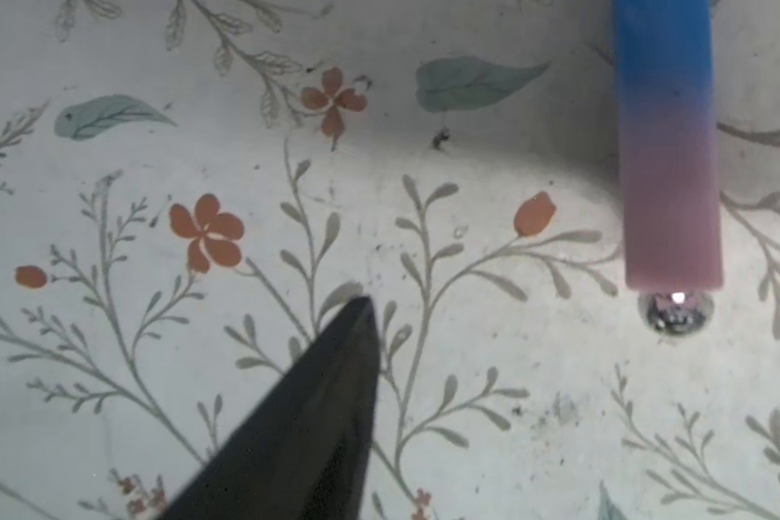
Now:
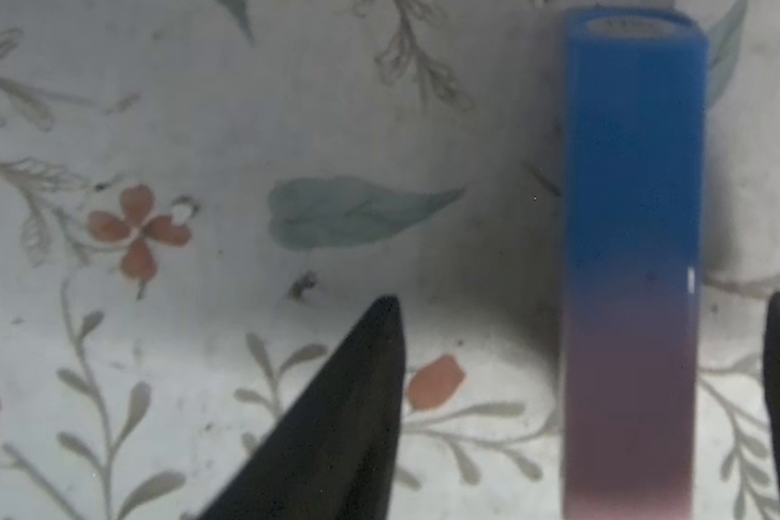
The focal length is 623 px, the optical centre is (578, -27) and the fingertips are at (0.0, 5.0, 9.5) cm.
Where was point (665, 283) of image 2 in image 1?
[688, 97]
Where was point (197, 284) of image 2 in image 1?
[371, 138]
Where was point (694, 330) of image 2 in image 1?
[708, 129]
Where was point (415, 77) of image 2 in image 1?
out of view
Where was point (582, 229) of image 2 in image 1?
[627, 73]
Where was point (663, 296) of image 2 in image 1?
[687, 108]
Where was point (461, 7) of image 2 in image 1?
out of view
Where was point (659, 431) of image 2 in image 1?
[692, 223]
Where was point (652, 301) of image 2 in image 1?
[679, 113]
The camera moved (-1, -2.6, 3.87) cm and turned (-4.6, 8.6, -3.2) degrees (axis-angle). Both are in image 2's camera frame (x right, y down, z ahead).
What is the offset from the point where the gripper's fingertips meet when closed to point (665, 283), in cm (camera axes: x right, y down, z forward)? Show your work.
Same point in image 1: (688, 97)
Lens distortion: small
Corrected for the turn = (688, 97) rotated by (4.6, -8.6, 3.2) degrees = (587, 47)
Disparity in y = 47 − 283 = -236 px
Pixels from centre = 47 − (-27) = 74 px
Depth = (focal length × move down − pixels from centre × move ahead) ÷ disparity = (623 × (-2.6) − 74 × 3.87) ÷ (-236) = (-1619.8 − 286.38) ÷ (-236) = -1906.18 ÷ (-236) = 8.1 cm
Right of the camera ≈ 1.1 cm
Down from the camera ≈ 3.8 cm
Offset = (right, down, depth) − fingertips = (1.1, 3.8, 8.1) − (0.0, 5.0, 9.5) = (1.1, -1.2, -1.4) cm
Is that point where the fingertips would close? maybe
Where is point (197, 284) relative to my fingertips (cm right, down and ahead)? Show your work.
Same point in image 1: (371, 138)
Lens distortion: small
Corrected for the turn = (371, 138) rotated by (4.6, -8.6, 3.2) degrees = (258, 79)
Disparity in y = 79 − 284 = -205 px
Pixels from centre = 79 − (-27) = 106 px
Depth = (focal length × move down − pixels from centre × move ahead) ÷ disparity = (623 × (-2.6) − 106 × 3.87) ÷ (-205) = (-1619.8 − 410.22) ÷ (-205) = -2030.02 ÷ (-205) = 9.9 cm
Right of the camera ≈ -6.1 cm
Down from the camera ≈ 4.6 cm
Offset = (right, down, depth) − fingertips = (-6.1, 4.6, 9.9) − (0.0, 5.0, 9.5) = (-6.1, -0.4, 0.4) cm
Is that point where the fingertips would close? no
